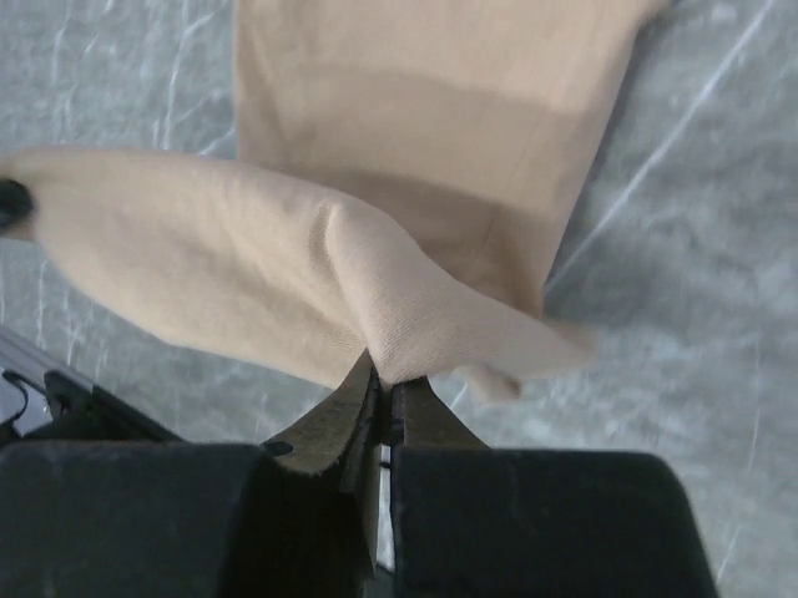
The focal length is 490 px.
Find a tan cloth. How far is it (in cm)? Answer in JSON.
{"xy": [455, 115], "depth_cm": 24.3}
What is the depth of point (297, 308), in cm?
19.5
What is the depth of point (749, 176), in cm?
19.9
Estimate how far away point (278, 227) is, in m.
0.183
